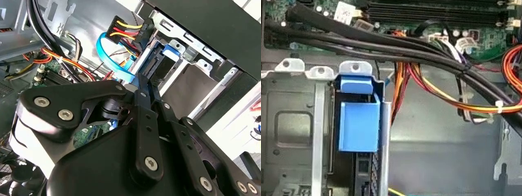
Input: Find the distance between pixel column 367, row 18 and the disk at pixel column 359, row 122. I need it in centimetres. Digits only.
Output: 15.4
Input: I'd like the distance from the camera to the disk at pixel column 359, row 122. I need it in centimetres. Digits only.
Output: 18.0
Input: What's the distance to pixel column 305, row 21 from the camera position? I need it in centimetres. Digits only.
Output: 24.6
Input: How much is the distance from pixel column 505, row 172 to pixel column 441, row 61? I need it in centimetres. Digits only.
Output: 12.3
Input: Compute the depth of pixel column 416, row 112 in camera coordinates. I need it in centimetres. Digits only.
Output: 35.3
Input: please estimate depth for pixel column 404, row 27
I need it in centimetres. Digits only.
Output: 31.7
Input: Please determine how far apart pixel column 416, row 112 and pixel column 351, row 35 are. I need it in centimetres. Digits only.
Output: 13.7
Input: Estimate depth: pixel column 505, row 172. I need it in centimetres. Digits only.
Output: 31.2
